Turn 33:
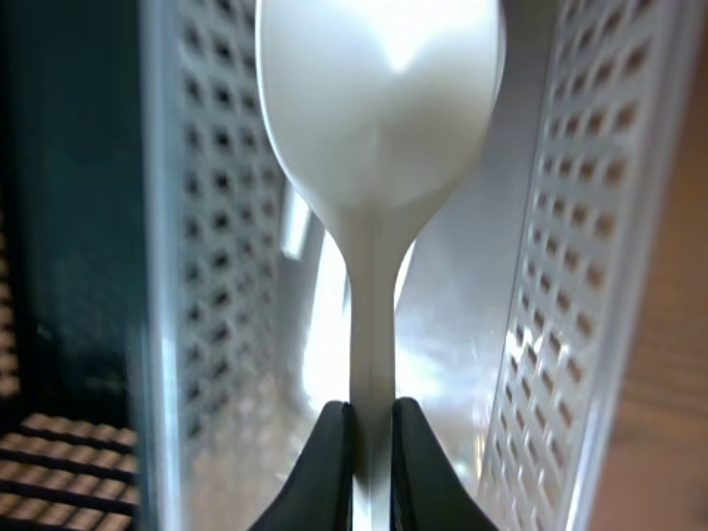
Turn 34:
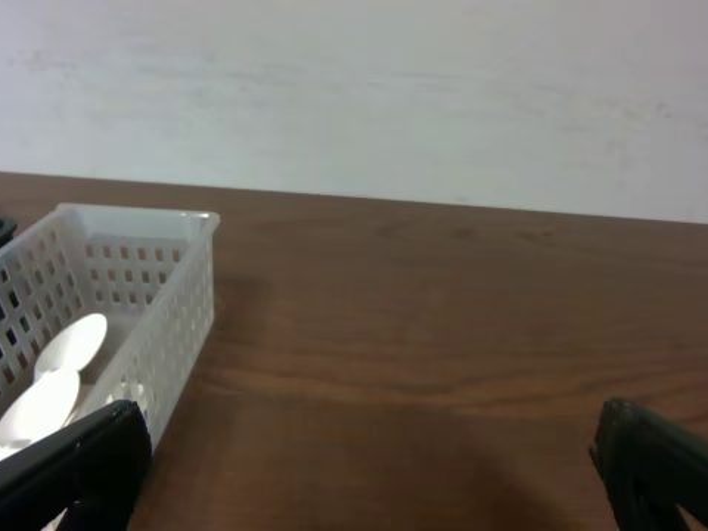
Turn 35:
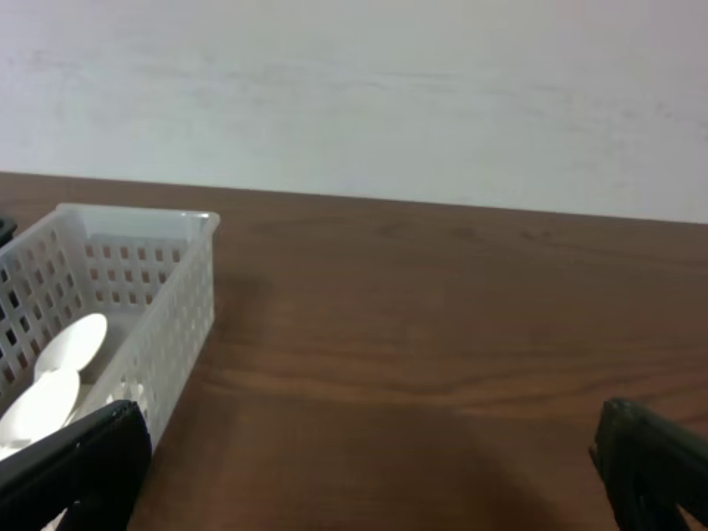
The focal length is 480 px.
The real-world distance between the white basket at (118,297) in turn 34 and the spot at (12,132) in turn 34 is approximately 15.3 inches.
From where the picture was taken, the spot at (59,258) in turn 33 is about 9.2 inches away.
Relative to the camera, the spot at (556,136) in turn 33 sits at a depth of 7.5 inches.
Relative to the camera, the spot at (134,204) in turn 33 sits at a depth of 8.7 inches.
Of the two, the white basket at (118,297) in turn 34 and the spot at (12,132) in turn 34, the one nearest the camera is the white basket at (118,297) in turn 34.
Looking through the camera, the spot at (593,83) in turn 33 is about 7.2 inches away.
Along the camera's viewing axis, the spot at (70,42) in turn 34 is 21.4 inches out.
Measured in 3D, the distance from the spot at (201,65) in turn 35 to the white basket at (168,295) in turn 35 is 14.4 inches.
